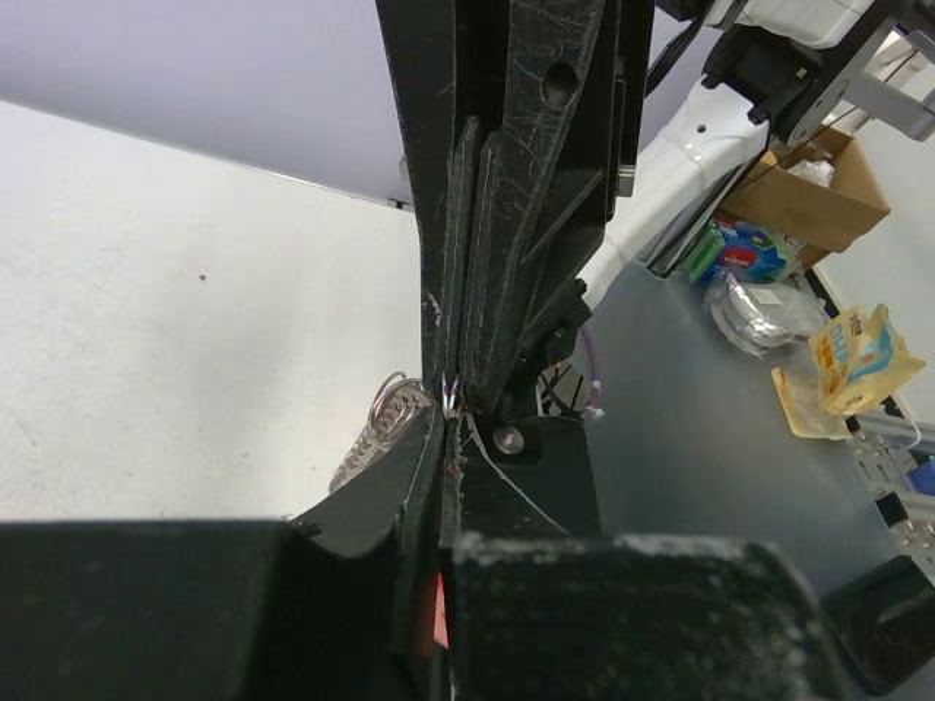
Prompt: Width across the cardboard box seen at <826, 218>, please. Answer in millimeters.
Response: ~183 millimeters

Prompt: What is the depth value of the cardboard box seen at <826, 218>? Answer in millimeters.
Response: ~833 millimeters

